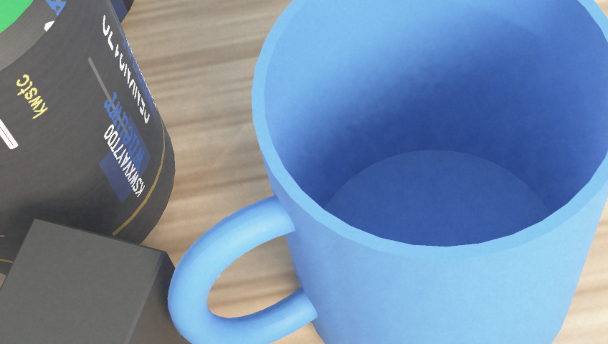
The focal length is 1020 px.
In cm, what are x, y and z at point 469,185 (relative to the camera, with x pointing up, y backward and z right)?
(-0.5, -34.0, 5.5)

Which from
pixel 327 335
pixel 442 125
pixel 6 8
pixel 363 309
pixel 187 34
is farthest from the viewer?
pixel 187 34

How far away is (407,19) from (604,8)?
0.122 meters

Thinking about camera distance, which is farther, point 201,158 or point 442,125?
point 201,158

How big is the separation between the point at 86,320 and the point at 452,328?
9.2cm

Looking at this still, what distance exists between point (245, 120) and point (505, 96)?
101mm

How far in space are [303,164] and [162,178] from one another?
0.058 meters

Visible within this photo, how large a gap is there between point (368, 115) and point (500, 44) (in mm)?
52

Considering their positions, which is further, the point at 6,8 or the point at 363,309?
the point at 363,309

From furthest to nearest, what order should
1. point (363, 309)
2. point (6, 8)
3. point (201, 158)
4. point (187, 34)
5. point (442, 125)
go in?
point (187, 34) > point (201, 158) > point (442, 125) > point (363, 309) > point (6, 8)

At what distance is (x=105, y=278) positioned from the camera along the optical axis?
0.263 meters

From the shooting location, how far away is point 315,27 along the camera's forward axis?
0.266 metres

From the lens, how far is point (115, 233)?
32.5 cm

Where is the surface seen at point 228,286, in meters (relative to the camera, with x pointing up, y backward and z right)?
(-0.038, -0.337, -0.025)

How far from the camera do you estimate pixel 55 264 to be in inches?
10.48

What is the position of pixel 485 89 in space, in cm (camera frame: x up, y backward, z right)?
(2.5, -30.8, 5.5)

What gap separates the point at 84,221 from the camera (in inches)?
12.16

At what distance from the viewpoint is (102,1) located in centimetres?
27.5

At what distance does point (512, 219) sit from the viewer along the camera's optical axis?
33.3 cm

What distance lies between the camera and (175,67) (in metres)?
0.381

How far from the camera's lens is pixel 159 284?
266mm

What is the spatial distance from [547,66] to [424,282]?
0.268 ft
